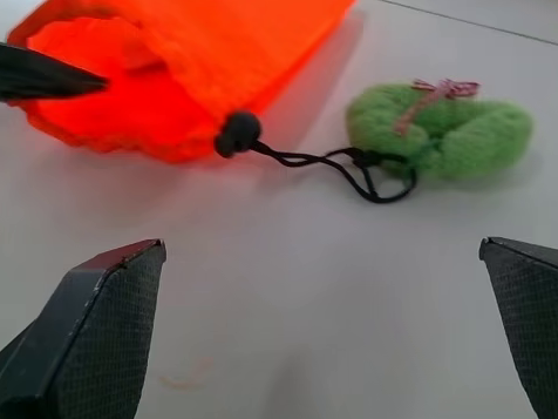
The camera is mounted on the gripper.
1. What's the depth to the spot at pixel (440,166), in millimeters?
Roughly 197 millimeters.
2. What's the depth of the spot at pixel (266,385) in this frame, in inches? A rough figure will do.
Roughly 5 inches.
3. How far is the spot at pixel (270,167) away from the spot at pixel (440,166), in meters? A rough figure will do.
Roughly 0.07 meters.
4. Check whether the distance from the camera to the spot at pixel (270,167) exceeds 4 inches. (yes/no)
Yes.
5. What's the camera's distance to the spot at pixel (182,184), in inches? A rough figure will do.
Roughly 8 inches.
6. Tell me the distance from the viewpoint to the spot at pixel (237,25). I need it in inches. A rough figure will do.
Roughly 9 inches.
